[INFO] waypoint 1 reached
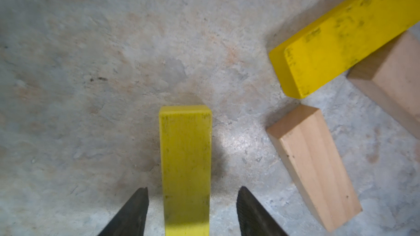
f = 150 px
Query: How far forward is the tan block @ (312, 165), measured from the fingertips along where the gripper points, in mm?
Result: 8 mm
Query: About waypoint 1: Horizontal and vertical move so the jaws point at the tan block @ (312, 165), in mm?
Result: 75 mm right / 13 mm up
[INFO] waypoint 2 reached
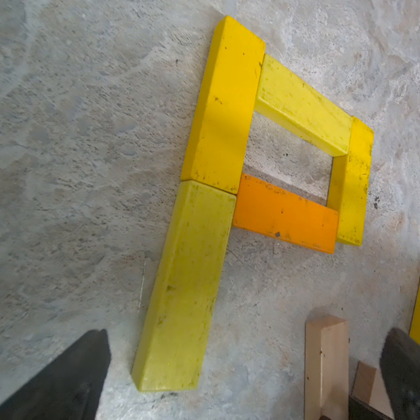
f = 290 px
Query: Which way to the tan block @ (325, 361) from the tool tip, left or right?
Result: right
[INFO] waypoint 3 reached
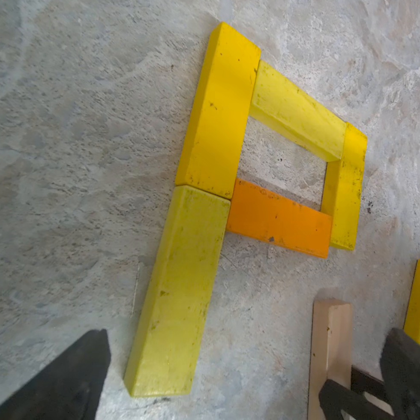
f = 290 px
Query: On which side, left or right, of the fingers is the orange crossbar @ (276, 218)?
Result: right
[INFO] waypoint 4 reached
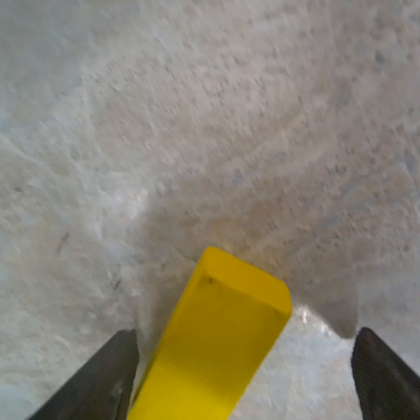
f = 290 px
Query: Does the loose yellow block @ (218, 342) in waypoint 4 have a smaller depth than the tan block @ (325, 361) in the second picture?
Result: yes
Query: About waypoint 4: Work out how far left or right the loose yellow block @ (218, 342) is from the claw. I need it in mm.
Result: 7 mm left
